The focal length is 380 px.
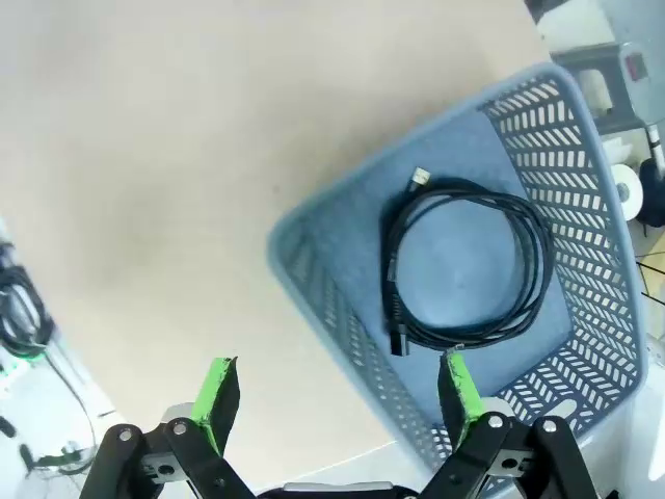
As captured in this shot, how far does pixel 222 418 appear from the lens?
0.11m

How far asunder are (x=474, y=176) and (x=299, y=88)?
0.17 metres

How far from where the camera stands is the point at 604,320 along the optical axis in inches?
11.26

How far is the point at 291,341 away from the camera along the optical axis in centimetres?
35.1

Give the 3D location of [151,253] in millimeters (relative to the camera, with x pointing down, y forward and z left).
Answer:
(-3, 320, 169)

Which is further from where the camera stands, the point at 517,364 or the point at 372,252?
the point at 517,364

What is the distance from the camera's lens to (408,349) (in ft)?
1.07

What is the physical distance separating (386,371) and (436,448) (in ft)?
0.37

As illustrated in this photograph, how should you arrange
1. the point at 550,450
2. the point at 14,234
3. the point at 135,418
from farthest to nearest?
the point at 135,418, the point at 14,234, the point at 550,450

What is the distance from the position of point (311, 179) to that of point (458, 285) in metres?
0.17

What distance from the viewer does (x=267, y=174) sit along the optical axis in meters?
0.31

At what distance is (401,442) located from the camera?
242 millimetres

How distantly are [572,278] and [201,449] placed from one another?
35.5 centimetres

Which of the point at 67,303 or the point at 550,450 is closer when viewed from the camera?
the point at 550,450

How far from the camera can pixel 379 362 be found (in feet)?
1.03

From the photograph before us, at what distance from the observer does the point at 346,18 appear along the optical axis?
0.28 metres

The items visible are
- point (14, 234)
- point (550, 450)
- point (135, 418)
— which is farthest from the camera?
point (135, 418)

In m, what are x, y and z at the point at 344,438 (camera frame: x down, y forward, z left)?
(0.203, 0.386, -0.013)

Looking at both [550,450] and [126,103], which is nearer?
[550,450]

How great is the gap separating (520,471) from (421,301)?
0.27 m

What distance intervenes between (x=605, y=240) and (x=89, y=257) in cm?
45.6

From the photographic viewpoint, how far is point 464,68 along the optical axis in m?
0.29

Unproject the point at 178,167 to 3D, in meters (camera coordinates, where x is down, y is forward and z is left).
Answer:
(-0.077, 0.302, 0.135)
